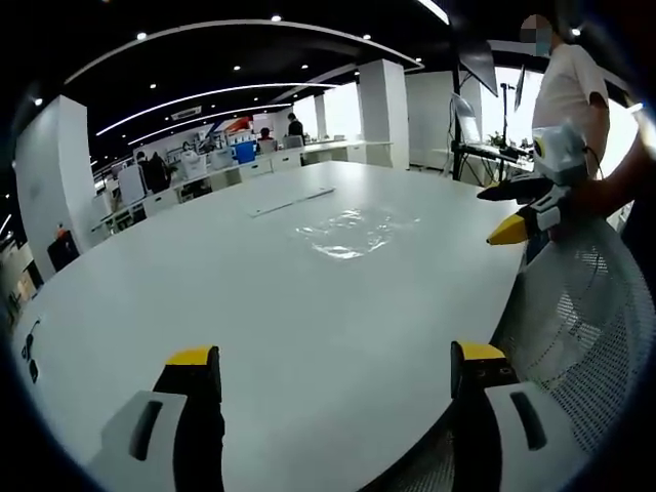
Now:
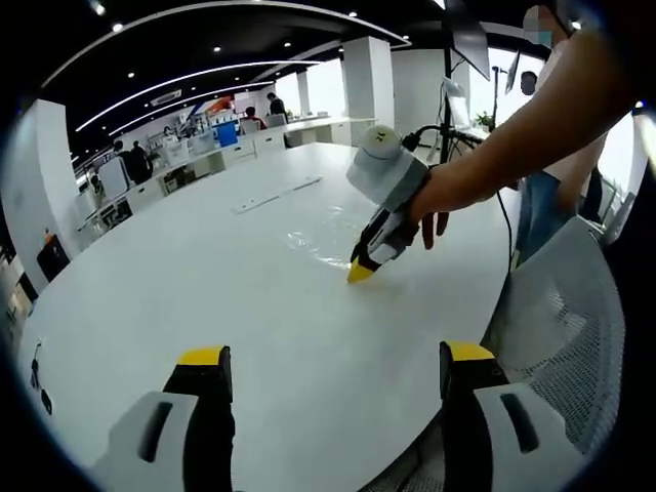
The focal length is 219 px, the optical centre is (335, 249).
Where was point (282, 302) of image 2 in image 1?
[286, 289]
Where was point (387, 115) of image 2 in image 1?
[402, 138]
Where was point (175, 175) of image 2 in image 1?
[192, 191]
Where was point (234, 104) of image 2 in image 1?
[252, 124]
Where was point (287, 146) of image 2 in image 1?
[303, 164]
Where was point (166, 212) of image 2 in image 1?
[182, 215]
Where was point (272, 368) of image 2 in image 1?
[268, 349]
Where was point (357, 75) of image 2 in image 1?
[372, 98]
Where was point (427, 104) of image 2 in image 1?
[440, 126]
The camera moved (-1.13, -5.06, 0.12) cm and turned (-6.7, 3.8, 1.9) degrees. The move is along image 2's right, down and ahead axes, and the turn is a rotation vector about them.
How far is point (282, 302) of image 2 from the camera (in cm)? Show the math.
Match in image 1: (286, 289)
Lens distortion: small
Corrected for the turn = (286, 289) rotated by (6.7, -3.8, -1.9) degrees = (272, 265)
Parallax in y = 265 − 302 = -37 px
Pixels from centre = 265 − 249 = 16 px
Depth = (focal length × move down − pixels from centre × move ahead) / parallax = (219 × (-5.06) − 16 × 0.12) / (-37) = (-1108.14 − 1.92) / (-37) = -1110.06 / (-37) = 30.0 cm
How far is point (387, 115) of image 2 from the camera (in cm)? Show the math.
Match in image 1: (402, 138)
Lens distortion: too large to triangulate
Estimated depth ≈ 386.1 cm
